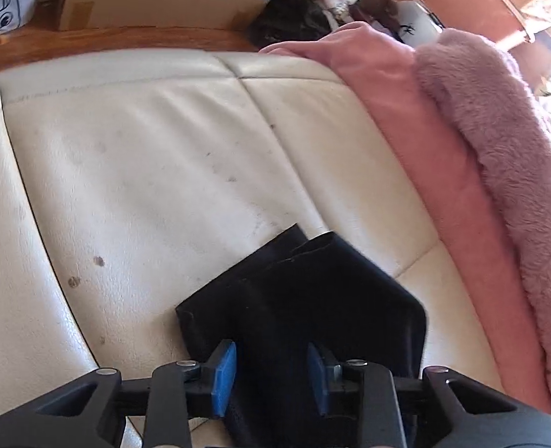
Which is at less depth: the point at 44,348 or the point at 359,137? point at 44,348
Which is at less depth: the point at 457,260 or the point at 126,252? point at 126,252
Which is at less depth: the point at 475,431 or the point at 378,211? point at 475,431
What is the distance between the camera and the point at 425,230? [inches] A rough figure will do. 14
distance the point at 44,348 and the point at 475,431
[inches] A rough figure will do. 6
